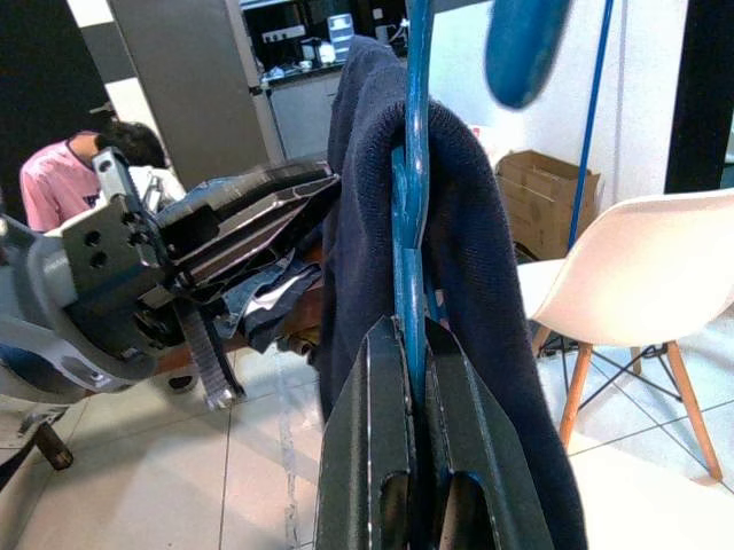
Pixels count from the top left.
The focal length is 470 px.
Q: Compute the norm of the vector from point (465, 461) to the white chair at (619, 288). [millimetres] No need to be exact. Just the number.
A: 846
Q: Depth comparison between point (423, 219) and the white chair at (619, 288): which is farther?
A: white chair at (619, 288)
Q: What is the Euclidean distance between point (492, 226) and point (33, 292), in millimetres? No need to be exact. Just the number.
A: 144
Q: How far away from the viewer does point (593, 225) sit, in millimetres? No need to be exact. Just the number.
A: 744
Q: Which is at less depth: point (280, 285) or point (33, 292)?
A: point (33, 292)
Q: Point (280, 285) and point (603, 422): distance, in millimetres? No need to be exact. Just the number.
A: 900
